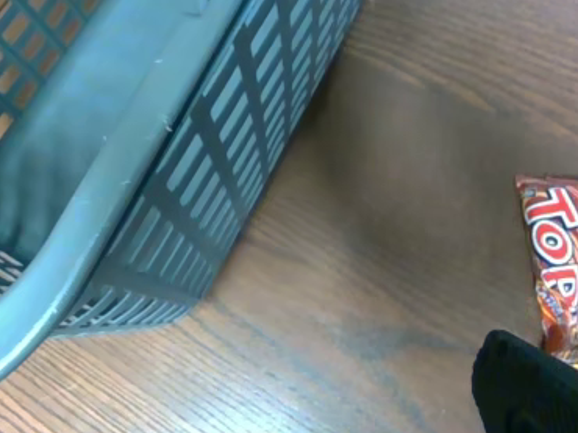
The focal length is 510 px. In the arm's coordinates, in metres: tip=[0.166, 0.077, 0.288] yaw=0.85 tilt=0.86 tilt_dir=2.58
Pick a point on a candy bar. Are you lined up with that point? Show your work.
Candy bar: pixel (558, 272)
Spot straight below the gripper: (301, 381)
Error right in the image ≈ 0.174 m
Error up in the image ≈ 0.068 m
Image right, in the arm's axes = (cos(yaw), sin(yaw)) = (cos(0.85), sin(0.85)) = (0.660, 0.751)
Image up, in the arm's axes = (-sin(yaw), cos(yaw)) = (-0.751, 0.660)
Move = error right × image right + error up × image up = 0.174 × (0.660, 0.751) + 0.068 × (-0.751, 0.660) = (0.064, 0.176) m
Target = tip + move = (0.166, 0.077) + (0.064, 0.176) = (0.230, 0.253) m
Length of the move = √(0.064² + 0.176²) = 0.187 m
Lined up (within 0.02 m)? 0.187 ≥ 0.02, so no
